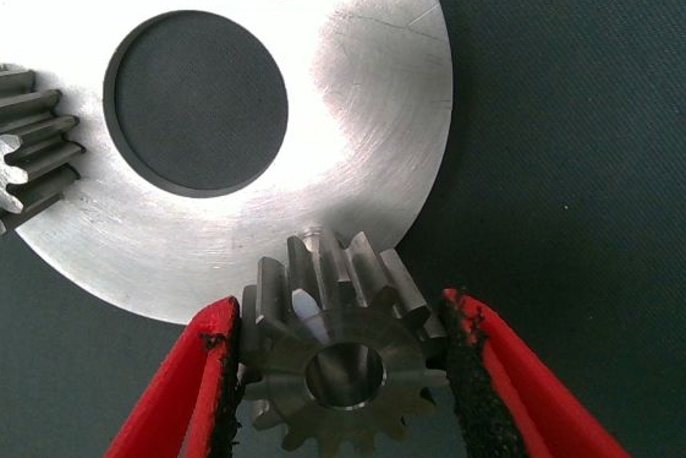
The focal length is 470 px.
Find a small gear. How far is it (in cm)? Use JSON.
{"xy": [341, 334], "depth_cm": 8.3}
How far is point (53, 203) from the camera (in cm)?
12.9
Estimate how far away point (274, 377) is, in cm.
8.6
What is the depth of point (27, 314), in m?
0.155
